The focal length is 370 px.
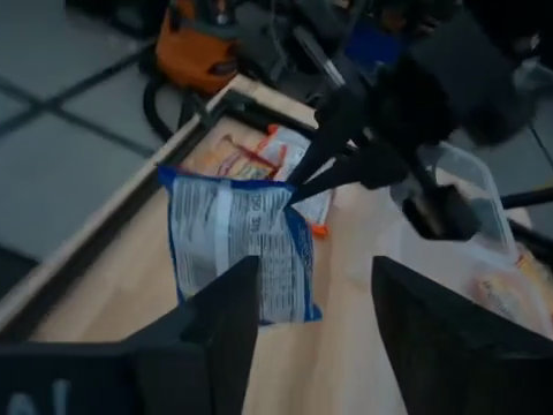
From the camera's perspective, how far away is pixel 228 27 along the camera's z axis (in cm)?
219.2

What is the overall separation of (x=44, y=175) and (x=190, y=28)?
111.4cm

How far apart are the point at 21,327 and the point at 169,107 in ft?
6.680

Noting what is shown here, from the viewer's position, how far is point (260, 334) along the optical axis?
1.404 ft

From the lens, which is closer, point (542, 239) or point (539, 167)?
point (542, 239)

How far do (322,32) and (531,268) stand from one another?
587 millimetres

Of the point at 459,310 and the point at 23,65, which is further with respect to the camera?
the point at 23,65

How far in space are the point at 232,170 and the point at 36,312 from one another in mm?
305

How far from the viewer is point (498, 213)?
0.498 m

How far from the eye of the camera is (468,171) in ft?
2.023

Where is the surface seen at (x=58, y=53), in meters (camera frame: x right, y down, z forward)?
(-1.317, -0.929, 2.285)

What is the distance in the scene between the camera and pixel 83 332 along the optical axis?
14.47 inches

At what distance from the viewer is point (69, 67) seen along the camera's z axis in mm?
2230

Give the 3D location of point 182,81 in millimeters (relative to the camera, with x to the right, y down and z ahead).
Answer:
(-568, -764, 2281)

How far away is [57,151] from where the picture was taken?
172.6cm

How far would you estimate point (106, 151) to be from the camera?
1.828m

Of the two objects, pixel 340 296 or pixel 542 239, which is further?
pixel 542 239
